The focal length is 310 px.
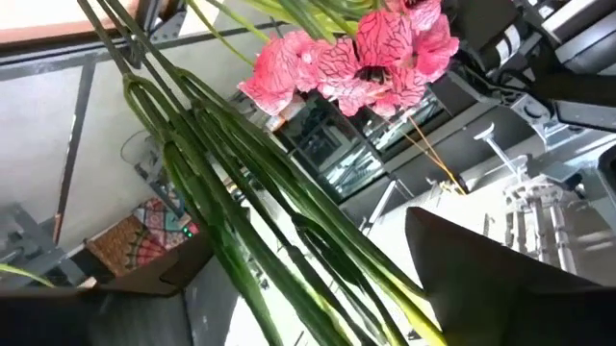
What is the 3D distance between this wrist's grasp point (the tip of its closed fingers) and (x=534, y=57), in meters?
0.367

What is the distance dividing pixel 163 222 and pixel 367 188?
125.42 inches

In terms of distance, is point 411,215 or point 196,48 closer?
point 411,215

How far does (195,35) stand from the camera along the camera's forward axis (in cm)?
218.7

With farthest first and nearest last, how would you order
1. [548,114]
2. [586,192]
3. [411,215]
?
1. [586,192]
2. [548,114]
3. [411,215]

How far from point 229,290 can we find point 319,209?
3.5 cm

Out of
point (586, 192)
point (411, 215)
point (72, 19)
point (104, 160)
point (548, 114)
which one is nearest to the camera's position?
point (411, 215)

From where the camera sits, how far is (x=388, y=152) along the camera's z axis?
4.776 meters

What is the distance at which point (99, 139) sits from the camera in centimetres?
240.2

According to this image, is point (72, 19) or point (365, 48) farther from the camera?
point (72, 19)

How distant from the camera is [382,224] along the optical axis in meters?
4.679

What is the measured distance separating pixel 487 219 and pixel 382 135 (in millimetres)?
1991

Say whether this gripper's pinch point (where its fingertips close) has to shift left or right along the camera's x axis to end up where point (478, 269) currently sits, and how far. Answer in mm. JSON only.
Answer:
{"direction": "right", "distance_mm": 27}

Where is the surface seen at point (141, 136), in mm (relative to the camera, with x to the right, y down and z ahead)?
(-1510, -299, 2847)

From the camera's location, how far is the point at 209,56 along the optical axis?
8.369 ft

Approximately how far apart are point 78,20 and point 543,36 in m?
0.568

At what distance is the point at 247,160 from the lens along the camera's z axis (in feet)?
0.331

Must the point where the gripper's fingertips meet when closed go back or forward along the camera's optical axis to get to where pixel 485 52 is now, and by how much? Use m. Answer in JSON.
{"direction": "forward", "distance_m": 0.220}

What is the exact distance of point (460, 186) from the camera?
400.0 cm

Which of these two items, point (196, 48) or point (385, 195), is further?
point (385, 195)

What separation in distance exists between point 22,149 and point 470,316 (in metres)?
2.511

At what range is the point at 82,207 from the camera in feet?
10.474

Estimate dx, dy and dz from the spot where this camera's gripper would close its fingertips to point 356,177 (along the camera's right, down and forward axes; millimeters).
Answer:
(799, 105, 4969)

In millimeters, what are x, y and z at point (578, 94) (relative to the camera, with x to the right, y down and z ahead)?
(257, -71, 292)

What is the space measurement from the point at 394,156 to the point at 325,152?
1.099 m

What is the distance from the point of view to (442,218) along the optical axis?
0.308 feet

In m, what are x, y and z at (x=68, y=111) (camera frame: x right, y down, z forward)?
(-1.446, -0.357, 1.887)
